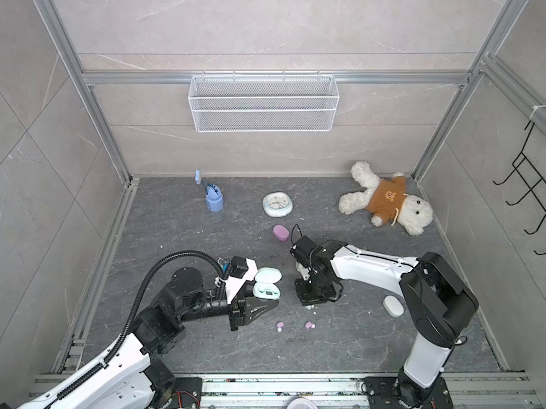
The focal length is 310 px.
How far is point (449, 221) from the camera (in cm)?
110.6
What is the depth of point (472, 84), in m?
0.941
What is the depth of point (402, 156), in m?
1.206
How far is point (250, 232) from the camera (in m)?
1.064
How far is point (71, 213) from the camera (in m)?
0.905
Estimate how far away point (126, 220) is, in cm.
110.1
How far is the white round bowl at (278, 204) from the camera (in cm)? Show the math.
Edges: (262, 204), (293, 204)
Real size ≈ 11.1 cm
Size in the image = 293 - 262 = 31 px
Distance = focal length * real size / size in the image = 310 * 11.1 / 31 = 111.0 cm
